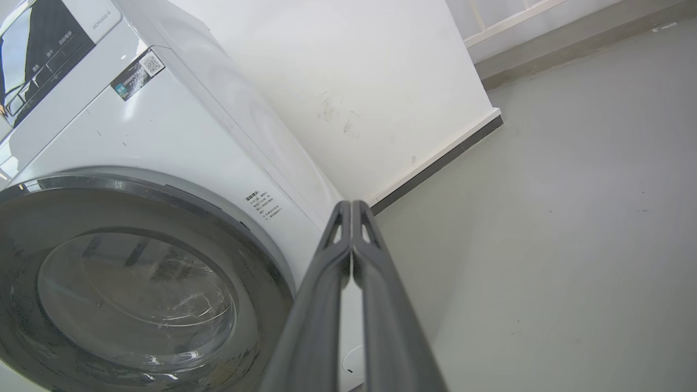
* **farthest of the spot at pixel (535, 219) and the spot at pixel (485, 52):** The spot at pixel (485, 52).
* **distance camera to the spot at pixel (374, 87):** 92.0 cm.
* **the spot at pixel (350, 190) depth estimate:** 105.8 cm.
